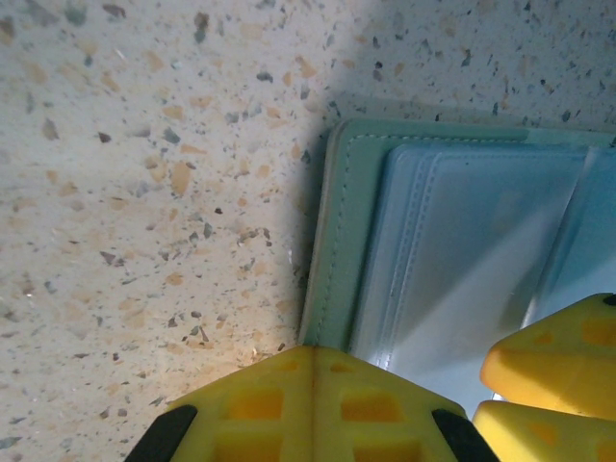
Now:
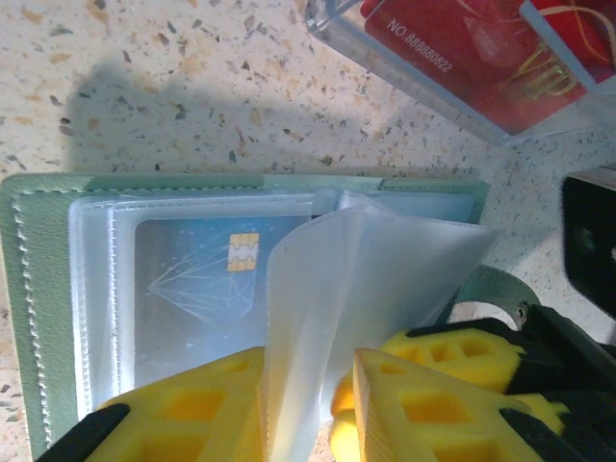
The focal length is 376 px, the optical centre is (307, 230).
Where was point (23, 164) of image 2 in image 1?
[339, 110]
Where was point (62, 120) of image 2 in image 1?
[376, 64]
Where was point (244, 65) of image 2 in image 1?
[527, 6]
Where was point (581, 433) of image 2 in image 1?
out of view
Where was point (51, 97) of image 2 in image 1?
[373, 39]
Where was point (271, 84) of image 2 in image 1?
[543, 28]
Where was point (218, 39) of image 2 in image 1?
out of view
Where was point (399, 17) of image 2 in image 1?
out of view
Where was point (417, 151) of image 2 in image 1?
out of view
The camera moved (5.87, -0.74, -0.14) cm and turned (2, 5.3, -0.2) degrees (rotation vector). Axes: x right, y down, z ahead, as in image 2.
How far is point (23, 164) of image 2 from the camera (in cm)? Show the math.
Match in image 1: (339, 110)
Lens distortion: small
Without the rotation = (339, 110) rotated by (-2, -5.3, 0.2) degrees = (304, 125)
Parallax in x = 304 - 23 = 281 px
Pixels from centre = 304 - 307 = -3 px
Depth = (focal length * move right - pixels from centre * move ahead) / parallax = (376 * 5.87 - (-3) * (-0.14)) / 281 = (2207.12 - 0.42) / 281 = 2206.7 / 281 = 7.9 cm
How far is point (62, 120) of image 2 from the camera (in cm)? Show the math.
Match in image 1: (376, 64)
Lens distortion: small
Without the rotation = (376, 64) rotated by (-2, -5.3, 0.2) degrees = (340, 82)
Parallax in x = 340 - 62 = 278 px
Pixels from centre = 340 - 307 = 33 px
Depth = (focal length * move right - pixels from centre * move ahead) / parallax = (376 * 5.87 - 33 * (-0.14)) / 278 = (2207.12 - (-4.62)) / 278 = 2211.74 / 278 = 8.0 cm
